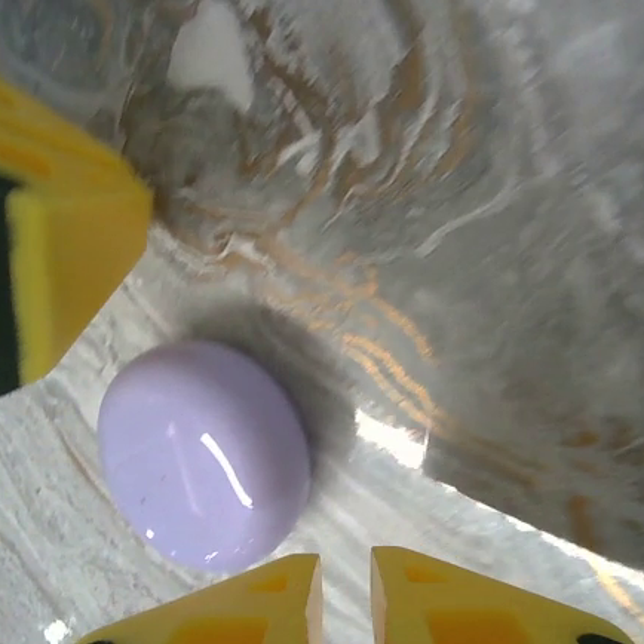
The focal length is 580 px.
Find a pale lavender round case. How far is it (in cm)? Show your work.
Pixel: (204, 444)
Opposite edges: (144, 353), (265, 554)
Size in pixels = sqrt((265 - 144)**2 + (554 - 353)**2) = 235 px
Real size ~ 4.7 cm
Distance = focal length * real size / size in pixels = 580 * 4.7 / 235 = 11.6 cm
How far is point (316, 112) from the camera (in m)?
0.10
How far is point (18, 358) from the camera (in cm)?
9.3
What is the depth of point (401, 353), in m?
0.11
